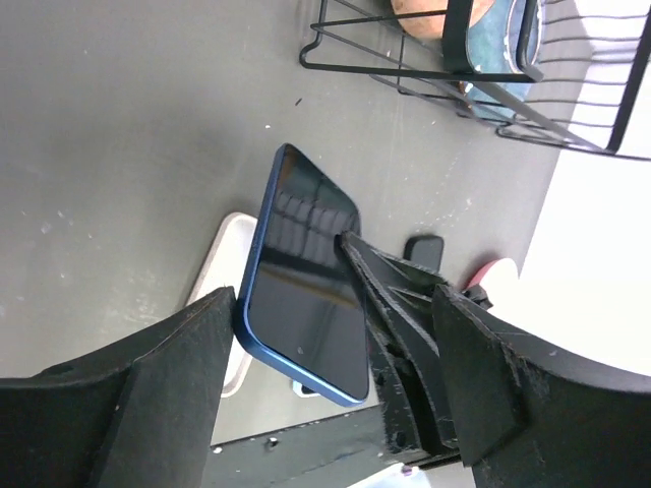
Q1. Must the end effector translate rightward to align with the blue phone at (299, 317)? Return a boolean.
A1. False

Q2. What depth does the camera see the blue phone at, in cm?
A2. 16.7 cm or so.

